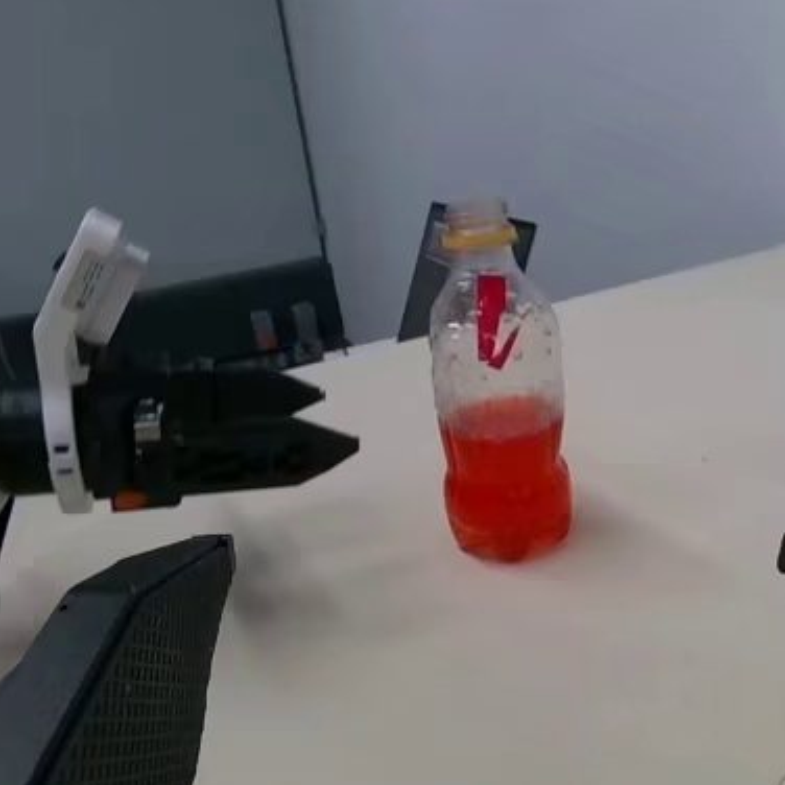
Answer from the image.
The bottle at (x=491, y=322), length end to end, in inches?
6.1 in
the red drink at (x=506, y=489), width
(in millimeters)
56 mm
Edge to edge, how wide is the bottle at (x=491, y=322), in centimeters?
5.4 cm
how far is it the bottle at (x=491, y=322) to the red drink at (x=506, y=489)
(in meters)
0.073 m
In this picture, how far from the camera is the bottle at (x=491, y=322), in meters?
0.329 m
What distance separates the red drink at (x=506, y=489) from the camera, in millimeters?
356 mm
